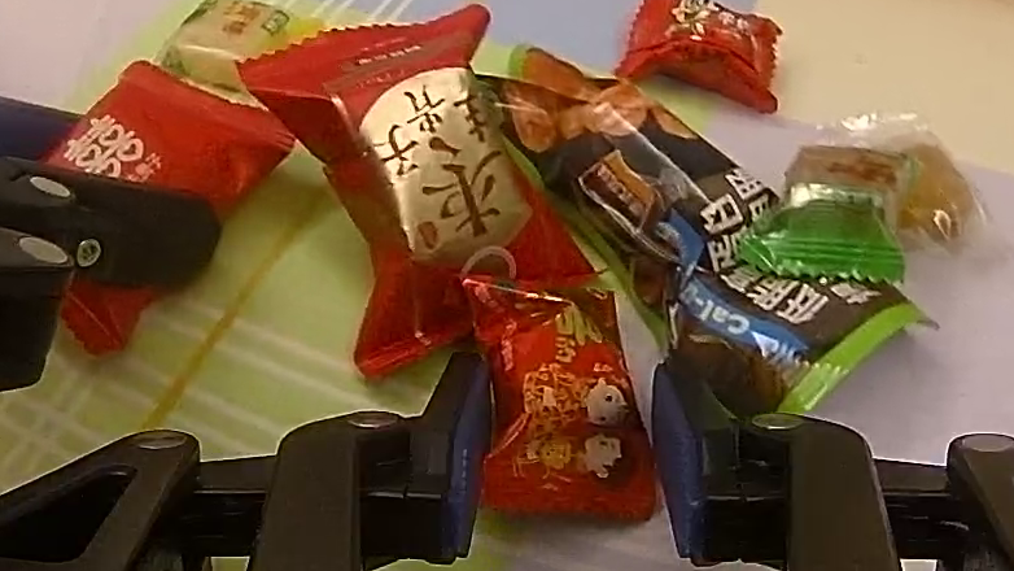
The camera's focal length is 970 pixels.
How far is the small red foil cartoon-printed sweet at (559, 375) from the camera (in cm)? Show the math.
Physical size ≈ 3.4 cm
Edges: (554, 293), (570, 517)
Size in the image = √((570 − 554)² + (517 − 293)²) = 225 px
Depth = focal length × physical size / size in the image = 970 × 3.4 / 225 = 14.7 cm
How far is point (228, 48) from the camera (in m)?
0.225
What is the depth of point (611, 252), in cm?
18.7
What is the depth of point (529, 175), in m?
0.189
